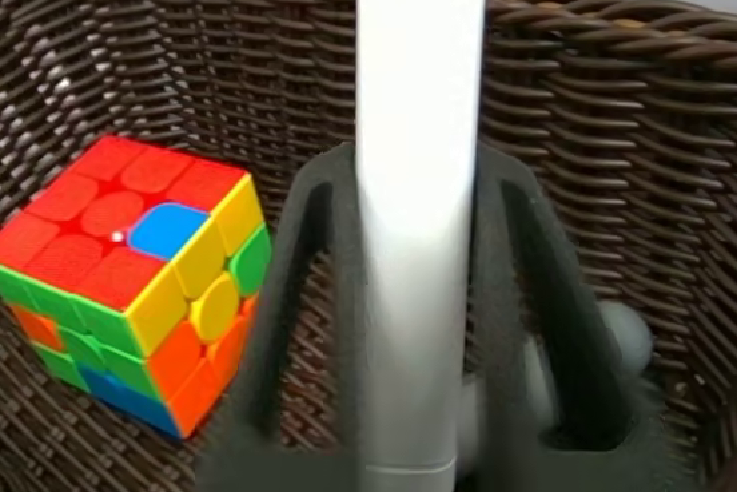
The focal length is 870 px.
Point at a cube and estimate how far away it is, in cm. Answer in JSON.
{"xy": [124, 268], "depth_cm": 22.1}
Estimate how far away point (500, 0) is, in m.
0.218
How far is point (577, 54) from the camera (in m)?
0.209
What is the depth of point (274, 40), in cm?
28.1
